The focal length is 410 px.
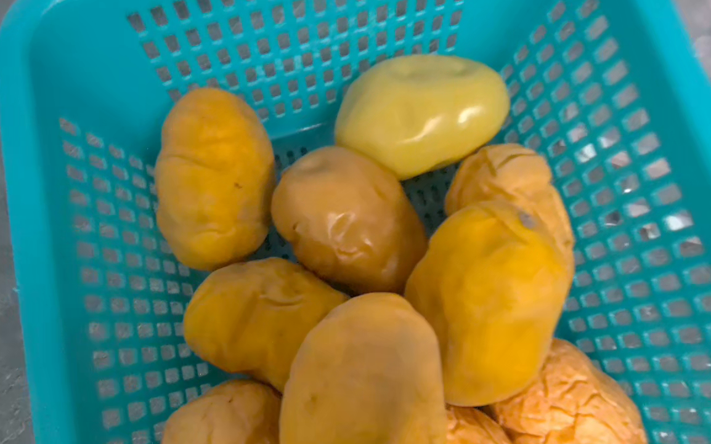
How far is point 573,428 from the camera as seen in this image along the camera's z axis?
0.588 feet

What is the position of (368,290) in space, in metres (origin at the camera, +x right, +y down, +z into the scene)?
(0.006, 0.032, 0.201)

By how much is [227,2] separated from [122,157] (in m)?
0.088

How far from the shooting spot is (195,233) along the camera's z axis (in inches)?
7.86

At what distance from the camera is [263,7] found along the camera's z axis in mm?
203

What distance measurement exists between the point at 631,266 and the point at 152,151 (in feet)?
0.811

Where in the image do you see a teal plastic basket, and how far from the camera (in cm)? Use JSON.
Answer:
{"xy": [18, 221], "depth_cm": 14.9}

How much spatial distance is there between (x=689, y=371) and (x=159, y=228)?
9.68 inches

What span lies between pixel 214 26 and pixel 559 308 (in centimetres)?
19.9

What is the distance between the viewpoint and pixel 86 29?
18.7cm

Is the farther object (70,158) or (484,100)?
(484,100)

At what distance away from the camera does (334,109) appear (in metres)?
0.255

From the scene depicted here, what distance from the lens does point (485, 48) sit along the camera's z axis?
251 millimetres

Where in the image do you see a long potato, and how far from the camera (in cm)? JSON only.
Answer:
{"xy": [361, 427], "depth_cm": 12.6}

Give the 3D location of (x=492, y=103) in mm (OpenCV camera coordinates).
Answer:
(66, -53, 213)

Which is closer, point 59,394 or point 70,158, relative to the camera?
point 59,394

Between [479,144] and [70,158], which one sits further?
[479,144]

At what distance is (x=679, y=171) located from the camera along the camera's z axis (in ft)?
0.551

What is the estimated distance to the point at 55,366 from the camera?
13.7 centimetres
